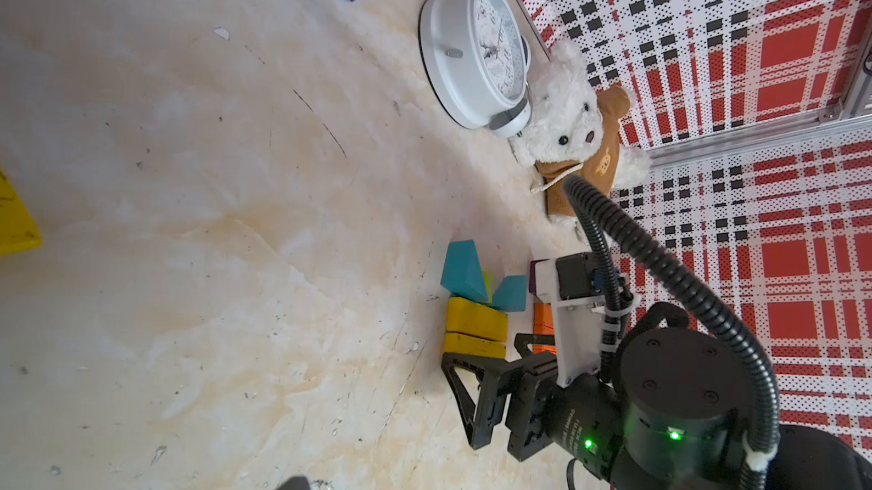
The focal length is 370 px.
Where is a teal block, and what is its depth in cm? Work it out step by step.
Location: (461, 271)
Edge pixels: (441, 280), (481, 269)
Apparent size = sqrt((481 - 441)^2 + (280 - 269)^2) = 41 px
Physical size: about 3.8 cm
Distance = focal length * physical size / apparent size = 370 * 3.8 / 41 = 34.3 cm
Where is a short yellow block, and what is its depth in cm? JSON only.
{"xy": [472, 320], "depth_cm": 35.7}
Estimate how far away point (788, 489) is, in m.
0.204
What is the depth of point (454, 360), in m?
0.316
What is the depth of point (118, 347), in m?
0.159
